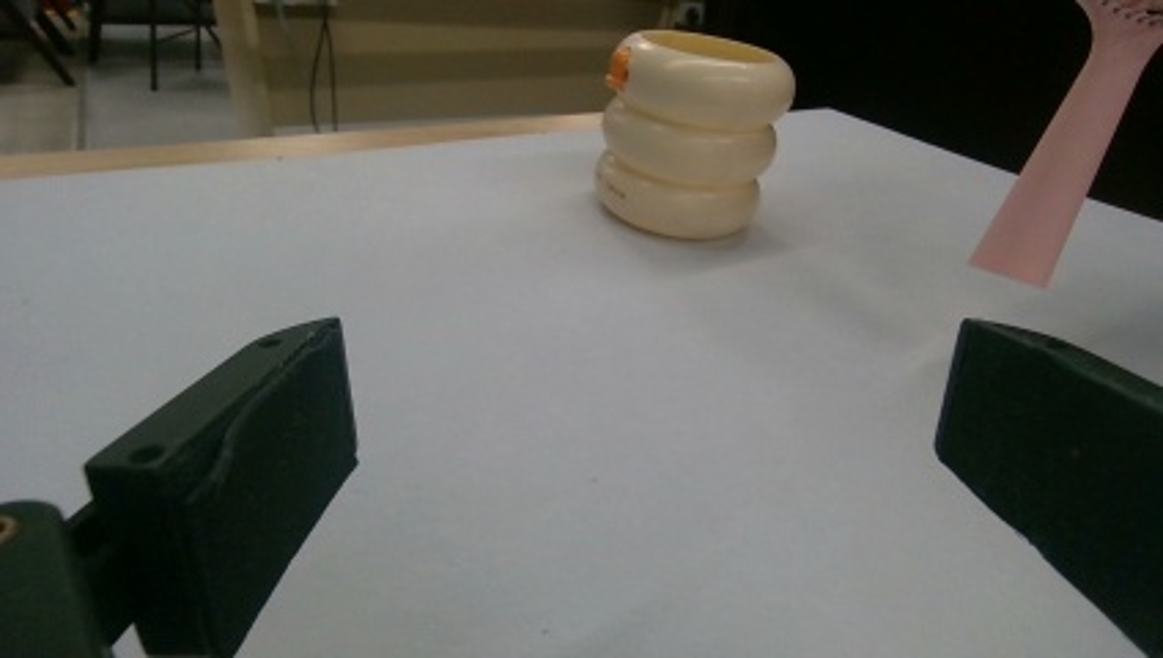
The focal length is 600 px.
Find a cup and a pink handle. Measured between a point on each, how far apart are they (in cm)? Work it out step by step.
Cup: pixel (695, 132), depth ≈ 31.6 cm
Pink handle: pixel (1062, 152), depth ≈ 24.1 cm
Offset across the image ≈ 14.0 cm
Depth offset = 31.6 - 24.1 = 7.5 cm
Total distance = √(offset across the image² + depth offset²) = √(14.0² + 7.5²) = 15.9 cm
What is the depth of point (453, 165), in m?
0.406
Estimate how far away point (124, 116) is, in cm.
225.9
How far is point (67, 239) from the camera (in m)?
0.273
